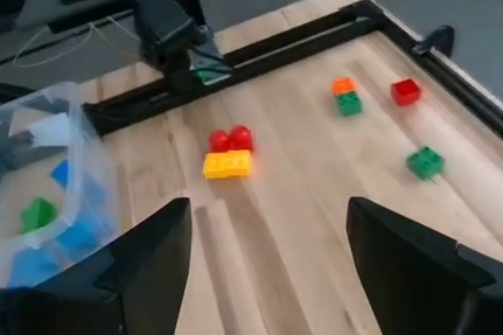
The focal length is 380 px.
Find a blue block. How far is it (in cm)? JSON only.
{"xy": [35, 264], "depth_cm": 48.5}
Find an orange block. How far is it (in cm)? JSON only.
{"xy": [343, 86], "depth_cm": 58.8}
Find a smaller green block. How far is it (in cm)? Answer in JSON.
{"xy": [37, 216], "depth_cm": 53.6}
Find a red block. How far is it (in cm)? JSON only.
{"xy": [406, 90], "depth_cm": 55.1}
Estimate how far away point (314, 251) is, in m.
0.447
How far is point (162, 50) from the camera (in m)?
0.566
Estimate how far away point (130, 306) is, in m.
0.061
